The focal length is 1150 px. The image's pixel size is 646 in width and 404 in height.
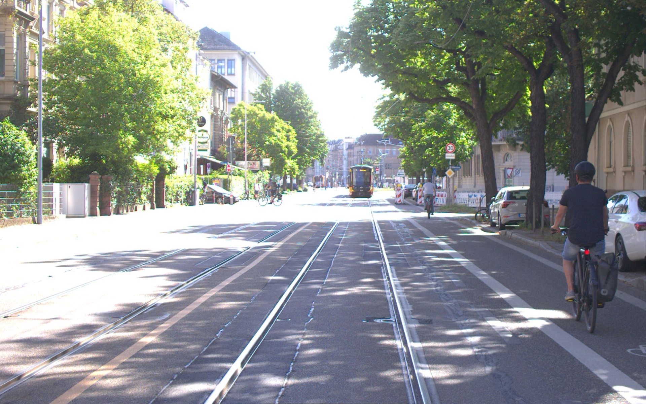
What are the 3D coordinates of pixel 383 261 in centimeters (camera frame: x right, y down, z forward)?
(124, 123, 2269)

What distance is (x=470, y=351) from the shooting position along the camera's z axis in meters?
10.8

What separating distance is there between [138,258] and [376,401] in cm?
1537

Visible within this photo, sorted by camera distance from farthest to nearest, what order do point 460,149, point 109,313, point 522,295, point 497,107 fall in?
point 460,149, point 497,107, point 522,295, point 109,313

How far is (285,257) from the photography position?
23.3 metres

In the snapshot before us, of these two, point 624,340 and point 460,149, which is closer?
point 624,340

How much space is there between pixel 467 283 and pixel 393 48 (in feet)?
96.8

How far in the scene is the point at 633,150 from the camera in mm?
41770

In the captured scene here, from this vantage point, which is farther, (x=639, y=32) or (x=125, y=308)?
(x=639, y=32)

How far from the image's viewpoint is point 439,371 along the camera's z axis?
9565 mm

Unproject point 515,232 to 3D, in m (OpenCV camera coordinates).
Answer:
(5.91, 1.04, 35.07)

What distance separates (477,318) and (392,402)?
5.32 metres

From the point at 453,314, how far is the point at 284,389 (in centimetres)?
539

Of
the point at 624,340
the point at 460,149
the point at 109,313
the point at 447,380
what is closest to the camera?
the point at 447,380

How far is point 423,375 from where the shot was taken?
9481 millimetres

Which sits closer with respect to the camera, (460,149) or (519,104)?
(519,104)

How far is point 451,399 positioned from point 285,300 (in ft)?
23.4

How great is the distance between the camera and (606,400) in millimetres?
8323

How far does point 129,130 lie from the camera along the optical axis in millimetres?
48890

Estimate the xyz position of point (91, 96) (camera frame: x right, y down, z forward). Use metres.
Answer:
(-9.60, -4.19, 48.23)

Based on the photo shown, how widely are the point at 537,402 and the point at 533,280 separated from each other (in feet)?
35.2

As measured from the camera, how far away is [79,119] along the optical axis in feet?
167

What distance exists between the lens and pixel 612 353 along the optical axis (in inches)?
428
